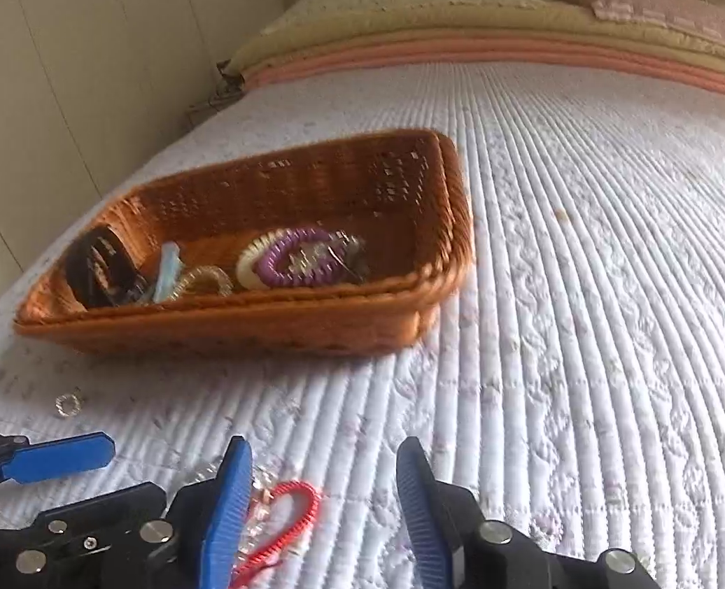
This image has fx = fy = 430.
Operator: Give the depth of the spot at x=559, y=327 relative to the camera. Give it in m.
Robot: 0.221 m
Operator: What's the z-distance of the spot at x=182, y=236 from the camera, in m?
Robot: 0.357 m
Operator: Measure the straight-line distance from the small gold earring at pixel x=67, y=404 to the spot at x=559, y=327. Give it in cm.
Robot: 31.3 cm
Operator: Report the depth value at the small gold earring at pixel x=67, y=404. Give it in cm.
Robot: 23.6 cm
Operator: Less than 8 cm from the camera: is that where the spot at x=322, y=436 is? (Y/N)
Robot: N
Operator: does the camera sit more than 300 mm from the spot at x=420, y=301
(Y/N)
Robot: N
